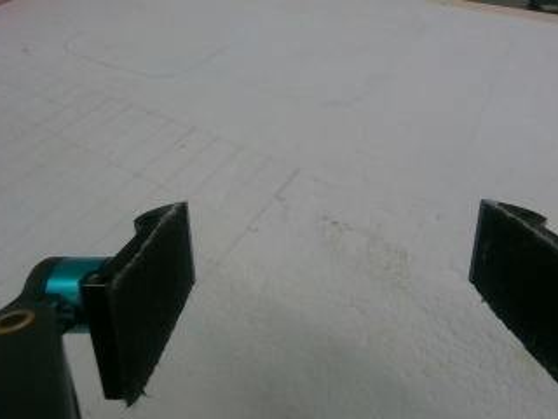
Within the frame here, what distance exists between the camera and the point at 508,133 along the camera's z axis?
218 millimetres

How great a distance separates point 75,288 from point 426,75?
10.34 inches

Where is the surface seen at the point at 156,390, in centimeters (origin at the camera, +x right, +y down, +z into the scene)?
(-4.4, 6.5, 13.7)

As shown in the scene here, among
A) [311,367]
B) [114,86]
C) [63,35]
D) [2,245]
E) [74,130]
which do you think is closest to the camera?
[311,367]

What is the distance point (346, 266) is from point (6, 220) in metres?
0.17

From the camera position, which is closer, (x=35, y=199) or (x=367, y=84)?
(x=35, y=199)

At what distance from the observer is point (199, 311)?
15.6 centimetres

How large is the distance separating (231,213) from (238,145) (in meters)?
0.05

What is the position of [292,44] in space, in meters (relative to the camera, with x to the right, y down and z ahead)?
(0.011, -0.135, 0.309)

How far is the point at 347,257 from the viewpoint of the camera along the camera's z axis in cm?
16.9

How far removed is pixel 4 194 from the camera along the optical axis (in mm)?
212

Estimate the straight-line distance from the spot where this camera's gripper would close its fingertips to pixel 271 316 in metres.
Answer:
0.06

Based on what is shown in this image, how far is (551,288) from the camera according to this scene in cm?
6.8

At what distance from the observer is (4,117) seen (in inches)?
10.42

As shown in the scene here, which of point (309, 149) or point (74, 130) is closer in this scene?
point (309, 149)

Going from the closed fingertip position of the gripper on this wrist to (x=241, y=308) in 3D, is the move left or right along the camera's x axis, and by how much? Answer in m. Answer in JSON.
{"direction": "left", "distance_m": 0.028}

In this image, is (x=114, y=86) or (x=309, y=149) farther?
(x=114, y=86)

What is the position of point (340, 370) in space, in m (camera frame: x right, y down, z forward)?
(0.022, 0.058, 0.136)

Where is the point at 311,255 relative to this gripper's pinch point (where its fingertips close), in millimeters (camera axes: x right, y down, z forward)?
(2, 14, 58)

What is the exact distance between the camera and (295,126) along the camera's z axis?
234 millimetres

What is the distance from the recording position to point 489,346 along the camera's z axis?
0.14m

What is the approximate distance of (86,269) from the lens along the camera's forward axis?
0.08 metres

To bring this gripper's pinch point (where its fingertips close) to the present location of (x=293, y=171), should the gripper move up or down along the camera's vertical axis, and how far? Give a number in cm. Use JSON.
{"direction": "up", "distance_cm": 2.7}

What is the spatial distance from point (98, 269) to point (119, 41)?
0.32 m

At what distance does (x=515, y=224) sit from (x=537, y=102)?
210 mm

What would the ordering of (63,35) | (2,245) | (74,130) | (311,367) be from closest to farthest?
(311,367), (2,245), (74,130), (63,35)

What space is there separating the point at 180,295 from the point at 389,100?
20.3cm
